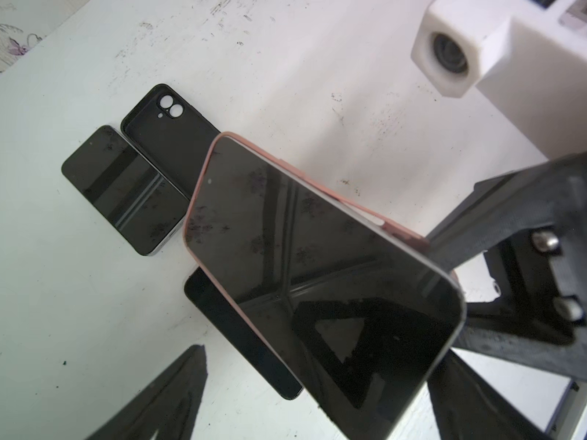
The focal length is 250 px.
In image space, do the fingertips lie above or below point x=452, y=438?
above
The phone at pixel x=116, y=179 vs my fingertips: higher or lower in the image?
higher
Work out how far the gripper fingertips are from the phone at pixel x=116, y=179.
about 0.297 metres
